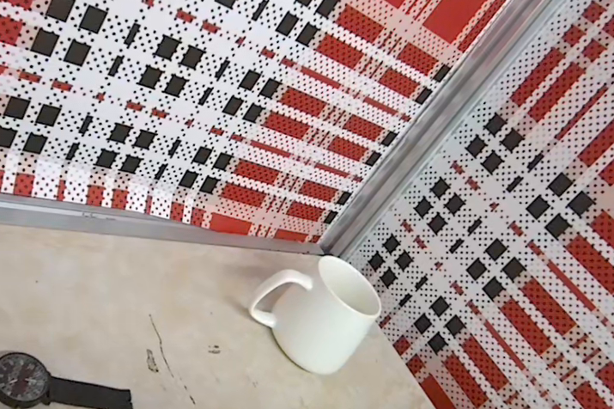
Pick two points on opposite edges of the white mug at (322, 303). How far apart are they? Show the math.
True size: about 11.5 cm
Edge pixels: (280, 346), (356, 270)
Size in the image = sqrt((356 - 280)^2 + (346 - 270)^2) = 107 px
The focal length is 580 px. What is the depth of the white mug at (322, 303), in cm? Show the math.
Depth = focal length * true size / size in the image = 580 * 11.5 / 107 = 62.3 cm
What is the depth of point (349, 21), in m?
0.621
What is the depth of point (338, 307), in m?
0.564
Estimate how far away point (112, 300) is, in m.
0.524
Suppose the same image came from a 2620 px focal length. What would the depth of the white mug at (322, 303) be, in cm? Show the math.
Depth = focal length * true size / size in the image = 2620 * 11.5 / 107 = 281.6 cm
